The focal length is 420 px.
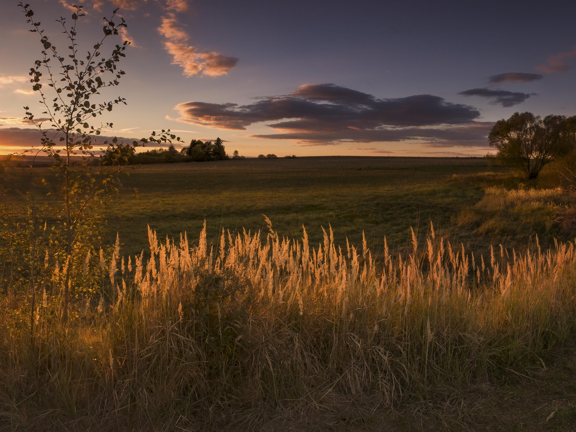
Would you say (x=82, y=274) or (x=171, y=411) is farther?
(x=82, y=274)

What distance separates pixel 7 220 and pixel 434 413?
17.7 feet

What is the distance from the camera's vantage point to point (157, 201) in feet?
88.5

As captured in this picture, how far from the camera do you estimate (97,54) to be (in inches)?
183

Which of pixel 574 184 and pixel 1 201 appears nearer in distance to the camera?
pixel 1 201

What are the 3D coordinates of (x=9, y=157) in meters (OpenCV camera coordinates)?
(-3.25, -0.69, 5.02)

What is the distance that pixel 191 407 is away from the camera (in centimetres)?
368

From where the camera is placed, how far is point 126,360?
3965mm

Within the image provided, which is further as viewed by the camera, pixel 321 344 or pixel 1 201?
pixel 1 201

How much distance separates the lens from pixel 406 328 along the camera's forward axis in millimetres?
4376

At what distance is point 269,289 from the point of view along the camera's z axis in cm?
457

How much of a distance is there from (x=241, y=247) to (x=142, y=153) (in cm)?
197

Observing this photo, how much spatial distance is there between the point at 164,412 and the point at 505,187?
38705 mm

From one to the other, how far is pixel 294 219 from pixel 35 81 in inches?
654

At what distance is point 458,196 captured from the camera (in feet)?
91.7

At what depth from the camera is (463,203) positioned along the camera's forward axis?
77.4 ft

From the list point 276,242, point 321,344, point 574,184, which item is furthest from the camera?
point 574,184

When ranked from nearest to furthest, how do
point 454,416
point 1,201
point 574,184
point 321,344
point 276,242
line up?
1. point 454,416
2. point 321,344
3. point 276,242
4. point 1,201
5. point 574,184

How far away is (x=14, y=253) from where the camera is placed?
5.53 metres

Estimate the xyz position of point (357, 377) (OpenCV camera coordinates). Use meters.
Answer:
(0.64, 1.49, 3.85)

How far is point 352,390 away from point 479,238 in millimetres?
13418

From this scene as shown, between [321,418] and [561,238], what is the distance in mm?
14751

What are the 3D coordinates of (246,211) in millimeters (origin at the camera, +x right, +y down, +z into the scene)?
(-2324, -278, 23821)
